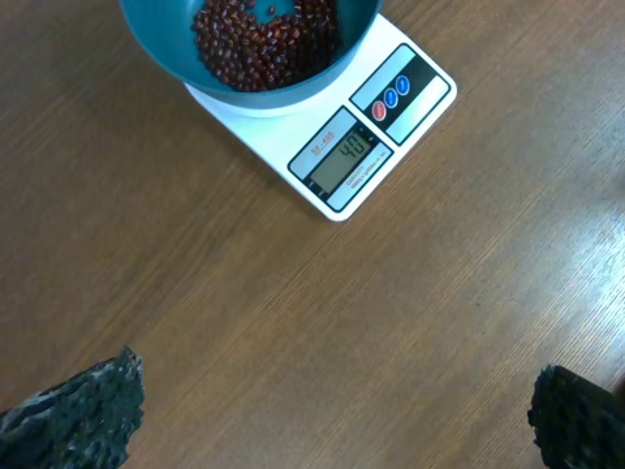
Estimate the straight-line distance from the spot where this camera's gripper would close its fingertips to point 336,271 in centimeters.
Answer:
24.6

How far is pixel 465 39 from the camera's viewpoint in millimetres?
359

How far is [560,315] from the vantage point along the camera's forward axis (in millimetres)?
325

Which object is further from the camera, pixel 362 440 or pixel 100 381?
pixel 362 440

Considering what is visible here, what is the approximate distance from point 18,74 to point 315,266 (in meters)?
0.305

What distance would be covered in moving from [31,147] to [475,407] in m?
0.421

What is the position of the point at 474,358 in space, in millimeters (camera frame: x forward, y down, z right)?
(325, 98, 128)

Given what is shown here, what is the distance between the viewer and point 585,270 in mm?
328

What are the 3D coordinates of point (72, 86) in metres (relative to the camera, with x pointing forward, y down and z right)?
(0.376, -0.127, -0.205)

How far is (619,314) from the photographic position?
322 mm

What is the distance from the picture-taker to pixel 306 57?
319mm

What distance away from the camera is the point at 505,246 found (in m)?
0.334

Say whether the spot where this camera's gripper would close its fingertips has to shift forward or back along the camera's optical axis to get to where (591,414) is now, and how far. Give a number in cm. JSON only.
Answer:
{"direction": "back", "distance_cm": 2.1}

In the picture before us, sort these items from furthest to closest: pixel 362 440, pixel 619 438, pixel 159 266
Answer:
1. pixel 159 266
2. pixel 362 440
3. pixel 619 438

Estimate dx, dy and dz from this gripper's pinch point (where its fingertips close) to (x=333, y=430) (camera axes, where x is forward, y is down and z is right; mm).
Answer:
(230, 118, 11)

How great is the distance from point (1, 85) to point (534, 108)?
45.7 cm

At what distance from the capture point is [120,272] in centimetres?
35.2

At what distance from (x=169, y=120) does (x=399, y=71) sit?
7.69 inches

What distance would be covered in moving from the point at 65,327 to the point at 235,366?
13.9 centimetres

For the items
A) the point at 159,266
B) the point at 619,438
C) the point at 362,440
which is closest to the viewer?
the point at 619,438

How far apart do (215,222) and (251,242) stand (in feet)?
0.114

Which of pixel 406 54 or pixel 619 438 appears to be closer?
pixel 619 438

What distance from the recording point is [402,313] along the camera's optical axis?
33.3 centimetres

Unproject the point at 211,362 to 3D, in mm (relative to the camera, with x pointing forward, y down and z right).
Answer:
(338, 101, -78)

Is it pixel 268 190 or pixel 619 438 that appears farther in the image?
pixel 268 190

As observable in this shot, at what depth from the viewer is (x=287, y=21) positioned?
323 mm

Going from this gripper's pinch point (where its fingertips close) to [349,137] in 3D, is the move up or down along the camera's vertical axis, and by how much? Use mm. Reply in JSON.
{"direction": "up", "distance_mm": 111}
